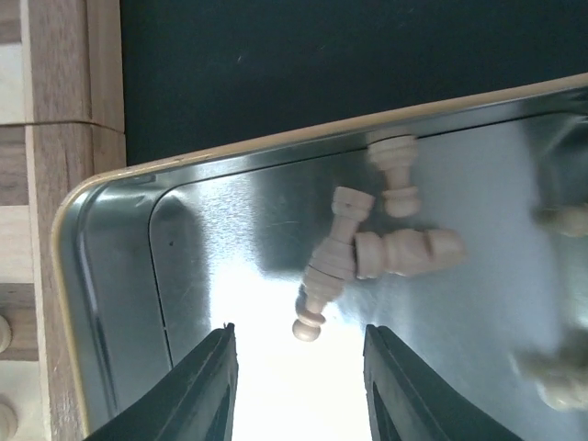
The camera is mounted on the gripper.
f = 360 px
[request] Distance from camera to the tin among others at column 248, row 220 minus distance to the gold-rimmed metal tin at column 276, row 138: what is it?
[reply] 0.055 metres
[request] Distance from camera to the surface at column 450, row 73 minus distance to the surface at column 299, row 135: what is it?
[reply] 0.047 metres
[request] Distance from camera to the surface at column 283, row 108 minus distance to the surface at column 412, row 131: what is it?
[reply] 0.024 metres
[request] distance the tin among others at column 248, row 220 and the gold-rimmed metal tin at column 276, row 138
[reply] 0.060 metres
[request] What's the z-distance of the surface at column 381, row 220 from the camera?
[reply] 0.139 metres
[request] What's the camera depth reading for the surface at column 265, row 417?
[reply] 0.148 metres
[request] The surface at column 299, row 135 and the surface at column 412, row 131: distance?
[reply] 0.050 metres
